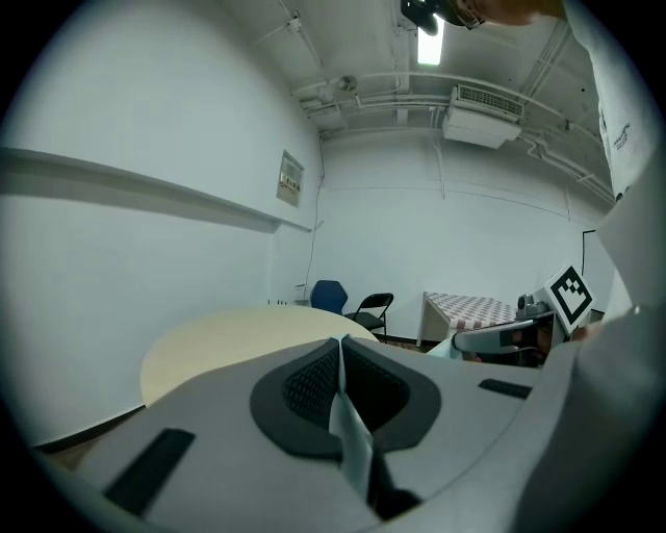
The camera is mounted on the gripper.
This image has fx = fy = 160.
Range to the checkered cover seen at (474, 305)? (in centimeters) 125.7 cm
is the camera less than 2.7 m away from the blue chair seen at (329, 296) yes
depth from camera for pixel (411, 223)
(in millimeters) 1853 mm
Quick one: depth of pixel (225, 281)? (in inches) 44.5 in
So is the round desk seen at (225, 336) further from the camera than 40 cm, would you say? yes
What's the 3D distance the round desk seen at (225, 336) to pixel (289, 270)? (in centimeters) 132.8 cm
